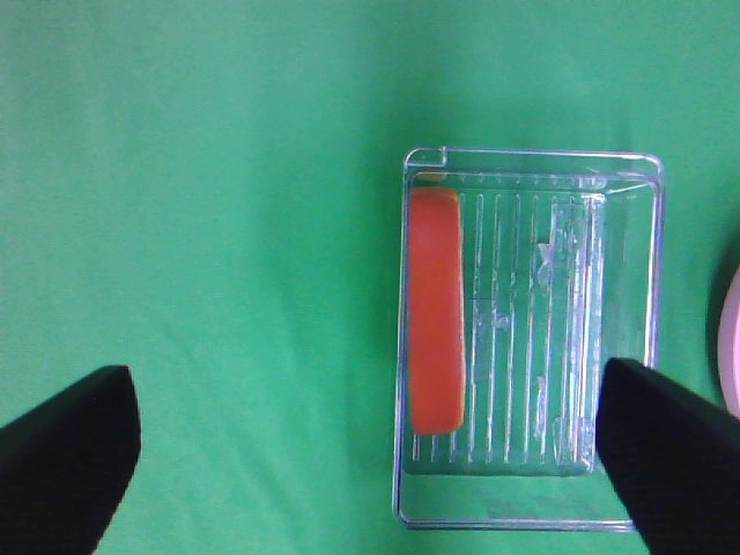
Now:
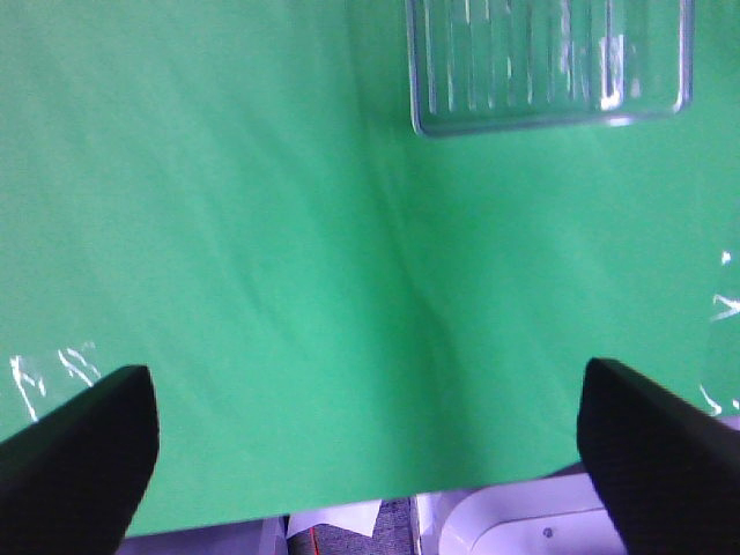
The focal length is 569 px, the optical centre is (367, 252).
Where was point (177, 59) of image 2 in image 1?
[189, 396]
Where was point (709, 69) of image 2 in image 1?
hidden
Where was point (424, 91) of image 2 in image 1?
[410, 442]
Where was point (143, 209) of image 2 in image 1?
[135, 525]
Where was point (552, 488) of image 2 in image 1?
out of view
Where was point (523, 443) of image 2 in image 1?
out of view
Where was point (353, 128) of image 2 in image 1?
[340, 468]
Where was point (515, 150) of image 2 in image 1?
[489, 501]
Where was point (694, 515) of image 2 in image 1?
on the gripper
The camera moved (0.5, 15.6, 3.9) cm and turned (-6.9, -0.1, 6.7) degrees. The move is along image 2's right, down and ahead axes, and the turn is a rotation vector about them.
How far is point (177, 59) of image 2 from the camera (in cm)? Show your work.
Same point in image 1: (189, 396)
Lens distortion: small
Without the rotation = (189, 396) rotated by (6.9, 0.1, -6.7) degrees = (208, 344)
Shift in y = 344 - 59 = 285 px
Pixels from centre = 344 - 252 = 92 px
Depth = (focal length · move down - pixels from centre · move ahead) / shift = (569 · 15.6 - 92 · 3.9) / 285 = (8876.4 - 358.8) / 285 = 8517.6 / 285 = 29.9 cm
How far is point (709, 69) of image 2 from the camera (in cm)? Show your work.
Same point in image 1: hidden, so can't triangulate
Estimated depth ≈ 32.3 cm
